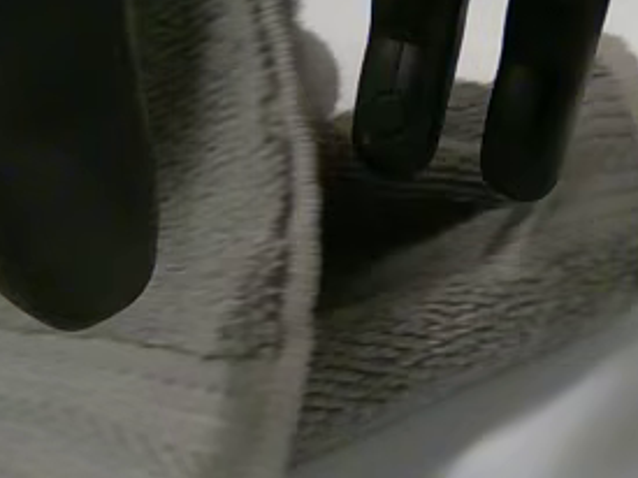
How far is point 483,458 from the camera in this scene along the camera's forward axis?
0.172m

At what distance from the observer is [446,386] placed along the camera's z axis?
7.51 inches

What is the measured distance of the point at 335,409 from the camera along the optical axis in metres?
0.188

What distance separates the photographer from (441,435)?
180mm

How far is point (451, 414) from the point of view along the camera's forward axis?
0.606 ft
